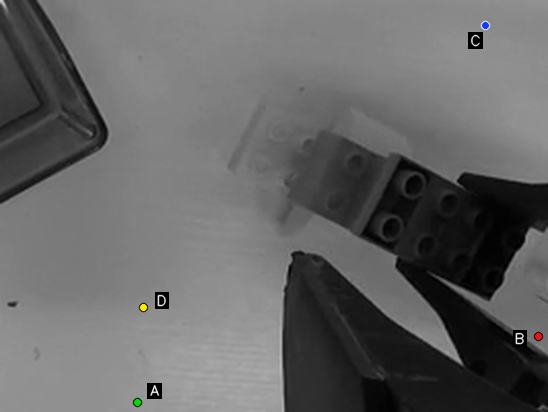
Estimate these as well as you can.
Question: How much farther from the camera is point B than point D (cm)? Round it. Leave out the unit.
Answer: 9

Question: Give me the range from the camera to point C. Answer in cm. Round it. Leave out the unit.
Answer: 38

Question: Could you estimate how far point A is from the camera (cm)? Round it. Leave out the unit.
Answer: 36

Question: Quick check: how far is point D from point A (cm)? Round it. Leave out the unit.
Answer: 4

